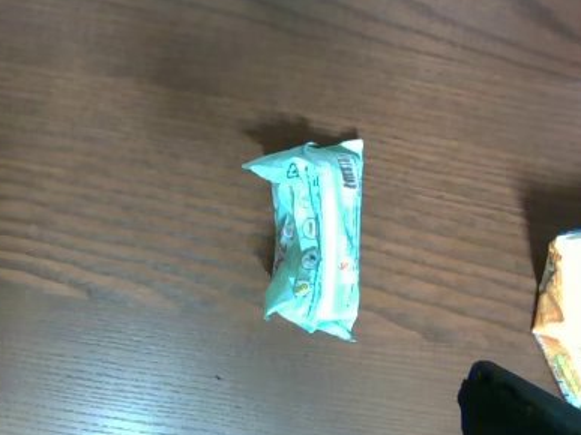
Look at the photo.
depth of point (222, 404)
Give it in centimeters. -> About 30.9 cm.
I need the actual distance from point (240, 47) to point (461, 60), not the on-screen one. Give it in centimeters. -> My estimate is 15.3 cm.
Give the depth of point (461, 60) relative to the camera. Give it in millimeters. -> Close to 356 mm.
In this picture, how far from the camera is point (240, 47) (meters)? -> 0.326 m or so.
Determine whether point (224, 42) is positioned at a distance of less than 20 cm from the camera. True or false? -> False.
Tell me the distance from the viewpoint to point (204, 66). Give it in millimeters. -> Maybe 320 mm.
